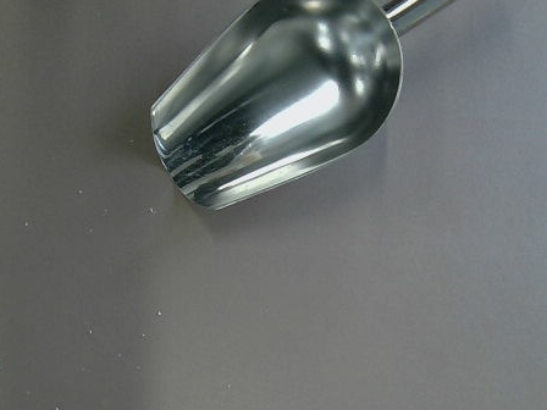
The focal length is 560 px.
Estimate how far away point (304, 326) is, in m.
0.347
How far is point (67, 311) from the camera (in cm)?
34.2
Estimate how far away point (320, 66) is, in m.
0.316
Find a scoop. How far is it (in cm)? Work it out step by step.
Location: (282, 94)
Opposite edges: (259, 0), (380, 127)
Apparent size = √((380 - 259)² + (127 - 0)²) = 175 px
Actual size ≈ 9.4 cm
Depth = focal length × actual size / apparent size = 560 × 9.4 / 175 = 30.1 cm
